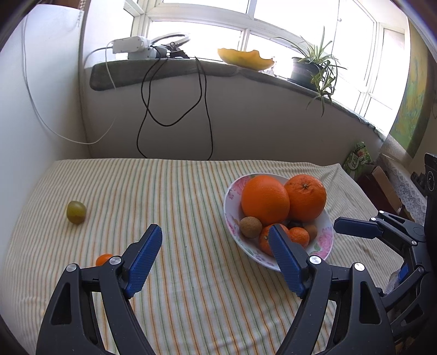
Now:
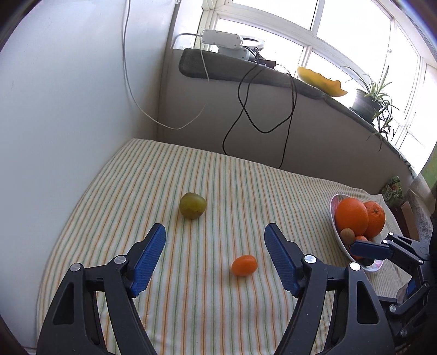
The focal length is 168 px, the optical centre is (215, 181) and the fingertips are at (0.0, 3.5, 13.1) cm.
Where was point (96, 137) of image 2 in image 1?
[20, 169]
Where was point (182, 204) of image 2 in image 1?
[67, 212]
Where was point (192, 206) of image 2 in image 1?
[71, 213]
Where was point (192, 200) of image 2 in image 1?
[71, 207]
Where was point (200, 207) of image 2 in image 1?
[78, 213]
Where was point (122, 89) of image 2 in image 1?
[35, 122]
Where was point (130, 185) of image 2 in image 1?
[44, 203]
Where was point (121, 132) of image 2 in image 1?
[44, 157]
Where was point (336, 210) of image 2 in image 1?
[241, 194]
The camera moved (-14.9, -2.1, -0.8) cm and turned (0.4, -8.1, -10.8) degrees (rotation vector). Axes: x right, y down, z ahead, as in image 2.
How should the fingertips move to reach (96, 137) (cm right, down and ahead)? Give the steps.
Match in image 1: (20, 169)
Lens distortion: too large to triangulate
Estimated depth ≈ 19.8 cm
Right of the camera ≈ -17.8 cm
Down from the camera ≈ -6.5 cm
From the fingertips = (right, down, depth) - fingertips = (-17.8, -6.5, 19.8) - (0.0, 3.5, 13.1) = (-17.8, -10.0, 6.7) cm
Between the fingers? no
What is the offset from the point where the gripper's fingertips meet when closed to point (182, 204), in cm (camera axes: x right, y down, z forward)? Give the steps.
Match in image 1: (67, 212)
Lens distortion: too large to triangulate
Estimated depth ≈ 19.8 cm
Right of the camera = (x - centre x) · depth / focal length = (182 - 215) · 19.8 / 168 = -3.9 cm
Down from the camera = (y - centre y) · depth / focal length = (204 - 181) · 19.8 / 168 = 2.7 cm
From the fingertips = (right, down, depth) - fingertips = (-3.9, 2.7, 19.8) - (0.0, 3.5, 13.1) = (-3.9, -0.8, 6.7) cm
Between the fingers? no
